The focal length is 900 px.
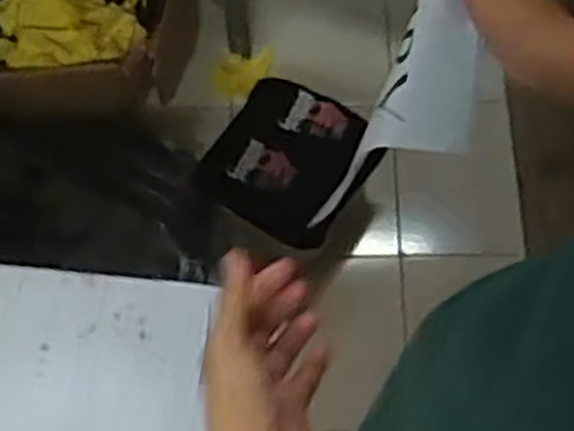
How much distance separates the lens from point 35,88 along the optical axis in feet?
4.847

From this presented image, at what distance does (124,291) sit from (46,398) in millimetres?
102

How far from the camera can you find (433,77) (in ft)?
2.147

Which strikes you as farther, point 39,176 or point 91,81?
point 91,81

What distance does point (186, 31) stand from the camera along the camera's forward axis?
1.648 metres

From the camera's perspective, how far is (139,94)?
1531mm

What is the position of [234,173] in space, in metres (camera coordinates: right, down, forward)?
(-0.084, -0.067, 1.441)

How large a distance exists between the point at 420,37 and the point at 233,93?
104.7 centimetres

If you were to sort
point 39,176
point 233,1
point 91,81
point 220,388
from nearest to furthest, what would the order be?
1. point 220,388
2. point 39,176
3. point 91,81
4. point 233,1

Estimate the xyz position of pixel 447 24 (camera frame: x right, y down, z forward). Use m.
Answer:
(0.116, -0.138, 0.657)

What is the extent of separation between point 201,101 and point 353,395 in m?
0.597

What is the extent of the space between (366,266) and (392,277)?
0.047m

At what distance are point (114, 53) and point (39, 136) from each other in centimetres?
19.0

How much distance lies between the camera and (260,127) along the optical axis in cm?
143.7

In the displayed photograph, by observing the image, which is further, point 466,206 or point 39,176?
point 466,206

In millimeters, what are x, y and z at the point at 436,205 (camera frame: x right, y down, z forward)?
(250, -17, 1520)

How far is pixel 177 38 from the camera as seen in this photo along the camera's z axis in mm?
1633

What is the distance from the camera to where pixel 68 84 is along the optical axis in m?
1.494

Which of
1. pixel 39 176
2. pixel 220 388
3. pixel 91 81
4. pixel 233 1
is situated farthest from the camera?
pixel 233 1

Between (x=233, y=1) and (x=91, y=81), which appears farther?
(x=233, y=1)

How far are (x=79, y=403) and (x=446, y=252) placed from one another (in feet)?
3.162

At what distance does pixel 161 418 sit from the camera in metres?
0.683

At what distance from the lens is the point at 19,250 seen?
1.356 m
